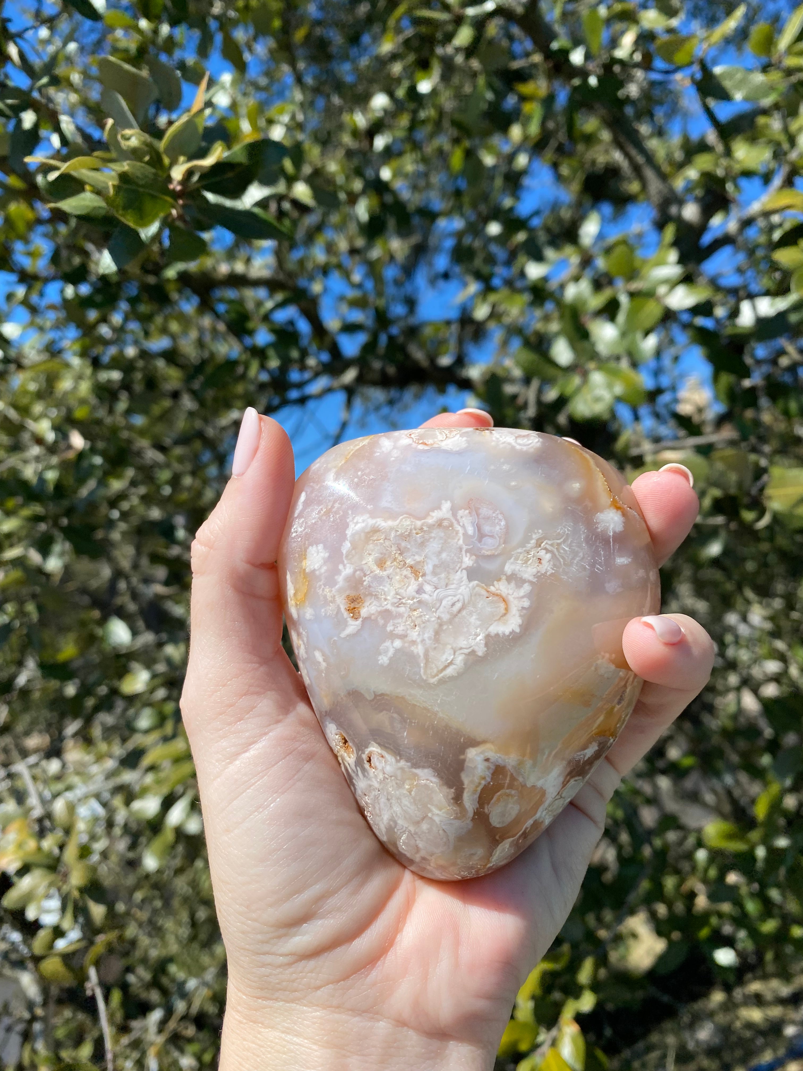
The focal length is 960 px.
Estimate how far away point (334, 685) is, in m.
0.407
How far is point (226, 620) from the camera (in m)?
0.427
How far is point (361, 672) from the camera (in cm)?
39.7
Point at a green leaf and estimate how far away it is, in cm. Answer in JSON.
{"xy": [245, 222], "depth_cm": 47.4}
